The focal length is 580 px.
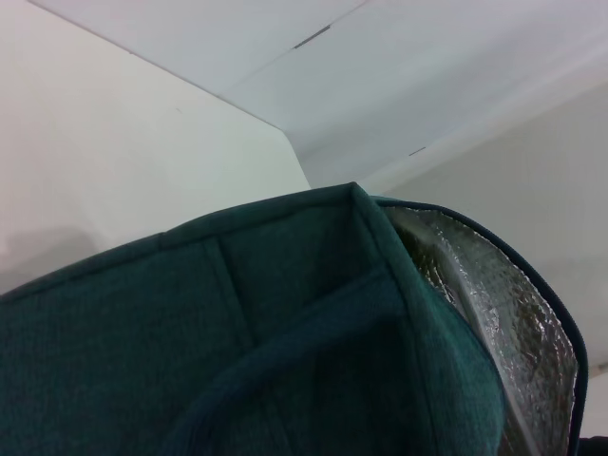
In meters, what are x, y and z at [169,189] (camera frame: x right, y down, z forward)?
(-0.102, -0.033, 0.461)

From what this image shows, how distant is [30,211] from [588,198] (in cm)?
142.1

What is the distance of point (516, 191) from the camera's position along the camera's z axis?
4.852 feet

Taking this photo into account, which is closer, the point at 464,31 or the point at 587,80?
the point at 464,31

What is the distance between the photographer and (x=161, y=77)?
0.54m

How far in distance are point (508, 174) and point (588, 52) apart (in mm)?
461

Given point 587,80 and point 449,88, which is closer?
point 449,88

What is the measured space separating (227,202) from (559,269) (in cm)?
120.2

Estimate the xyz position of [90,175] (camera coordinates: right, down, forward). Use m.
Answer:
(-0.134, -0.036, 0.375)

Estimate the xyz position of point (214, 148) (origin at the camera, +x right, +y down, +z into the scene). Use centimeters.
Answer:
(-8.4, -8.2, 58.0)

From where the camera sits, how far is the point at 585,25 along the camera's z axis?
2.925 feet

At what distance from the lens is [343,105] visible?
0.82 meters

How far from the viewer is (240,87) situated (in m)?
0.64

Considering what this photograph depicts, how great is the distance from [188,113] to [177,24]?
0.10 metres

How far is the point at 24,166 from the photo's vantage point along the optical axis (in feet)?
1.06

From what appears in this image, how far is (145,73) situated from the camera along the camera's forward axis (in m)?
0.51

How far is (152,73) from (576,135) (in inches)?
47.58

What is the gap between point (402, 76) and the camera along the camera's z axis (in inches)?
31.53

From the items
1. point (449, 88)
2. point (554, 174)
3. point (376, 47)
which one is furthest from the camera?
point (554, 174)

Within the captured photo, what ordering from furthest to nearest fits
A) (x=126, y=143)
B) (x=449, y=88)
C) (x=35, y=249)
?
(x=449, y=88), (x=126, y=143), (x=35, y=249)

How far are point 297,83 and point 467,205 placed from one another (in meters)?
0.94

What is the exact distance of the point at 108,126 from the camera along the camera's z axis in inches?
16.58

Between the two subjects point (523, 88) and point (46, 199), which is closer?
point (46, 199)
